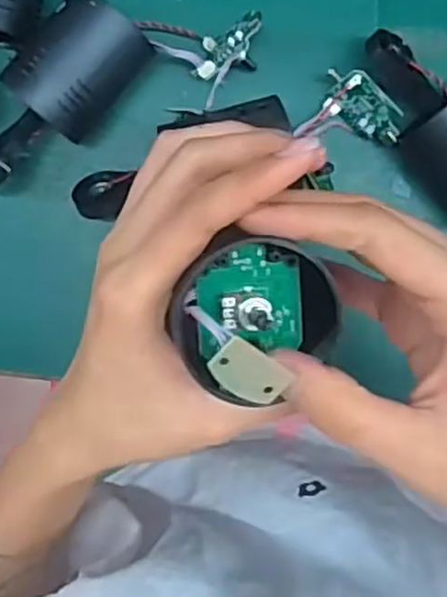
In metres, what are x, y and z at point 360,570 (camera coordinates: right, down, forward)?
(0.056, 0.108, 0.318)

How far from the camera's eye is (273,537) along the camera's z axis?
14.16 inches

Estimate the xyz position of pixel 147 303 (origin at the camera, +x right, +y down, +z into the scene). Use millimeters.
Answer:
(-24, 1, 236)

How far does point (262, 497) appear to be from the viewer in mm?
392

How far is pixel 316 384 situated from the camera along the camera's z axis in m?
0.226

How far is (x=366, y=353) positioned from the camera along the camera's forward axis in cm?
28.7

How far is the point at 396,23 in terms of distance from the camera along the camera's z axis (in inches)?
15.72

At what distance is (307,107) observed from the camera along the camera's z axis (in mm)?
402

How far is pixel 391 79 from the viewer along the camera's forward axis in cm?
37.7

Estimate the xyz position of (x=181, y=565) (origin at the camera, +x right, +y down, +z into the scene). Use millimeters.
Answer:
(-17, 104, 312)

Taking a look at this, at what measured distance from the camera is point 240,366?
0.222 m

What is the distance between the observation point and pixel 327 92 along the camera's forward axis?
0.401 metres
